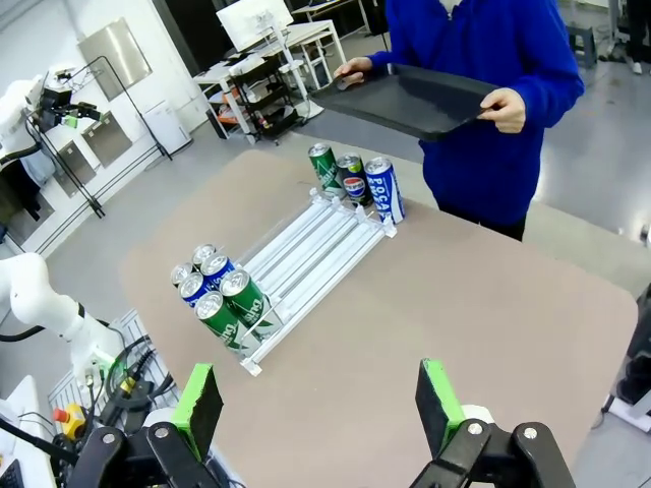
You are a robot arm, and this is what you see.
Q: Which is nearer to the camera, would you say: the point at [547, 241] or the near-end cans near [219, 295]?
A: In the depth comparison of the point at [547, 241] and the near-end cans near [219, 295], the closer one is the near-end cans near [219, 295].
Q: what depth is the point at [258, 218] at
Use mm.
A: Along the camera's viewing axis, the point at [258, 218] is 901 mm out.
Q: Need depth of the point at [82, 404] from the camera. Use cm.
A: From the lens, the point at [82, 404] is about 84.3 cm away.
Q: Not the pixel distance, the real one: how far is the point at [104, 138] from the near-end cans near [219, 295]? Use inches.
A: Straight-line distance, the point at [104, 138] to the near-end cans near [219, 295]: 161.5 in.
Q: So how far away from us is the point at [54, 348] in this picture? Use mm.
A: In camera coordinates, the point at [54, 348] has a depth of 2337 mm.
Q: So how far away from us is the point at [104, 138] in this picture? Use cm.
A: The point at [104, 138] is at a depth of 358.0 cm.
